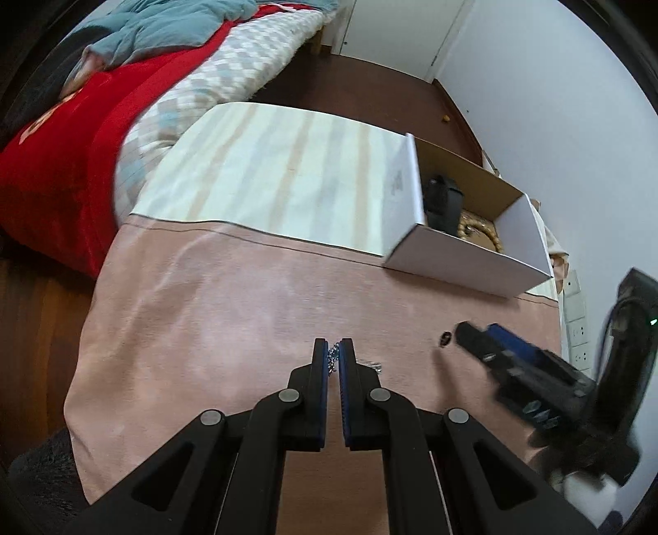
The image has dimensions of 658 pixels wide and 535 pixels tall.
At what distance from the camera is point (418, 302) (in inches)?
8.63

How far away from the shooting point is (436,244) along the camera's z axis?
0.581 feet

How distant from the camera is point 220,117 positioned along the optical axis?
0.26m

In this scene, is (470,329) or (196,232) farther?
(196,232)

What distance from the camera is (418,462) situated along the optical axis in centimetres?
4.5

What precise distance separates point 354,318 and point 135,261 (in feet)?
0.65

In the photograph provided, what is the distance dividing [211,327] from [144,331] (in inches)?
2.29

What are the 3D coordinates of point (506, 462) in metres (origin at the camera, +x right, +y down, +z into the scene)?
(0.046, 0.048, 0.041)

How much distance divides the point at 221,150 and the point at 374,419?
28.8 cm

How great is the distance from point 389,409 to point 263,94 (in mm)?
1398

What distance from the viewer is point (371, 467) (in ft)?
0.51

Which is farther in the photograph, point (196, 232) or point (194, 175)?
point (194, 175)

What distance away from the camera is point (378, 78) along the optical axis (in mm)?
1383

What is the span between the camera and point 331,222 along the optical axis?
0.23m

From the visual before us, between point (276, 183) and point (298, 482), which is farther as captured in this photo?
point (276, 183)

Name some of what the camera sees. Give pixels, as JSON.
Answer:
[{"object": "silver chain necklace", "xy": [333, 356]}]

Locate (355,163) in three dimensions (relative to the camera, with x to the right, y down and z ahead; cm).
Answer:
(2.8, -13.3, 27.0)

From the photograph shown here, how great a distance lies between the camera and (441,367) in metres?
0.20
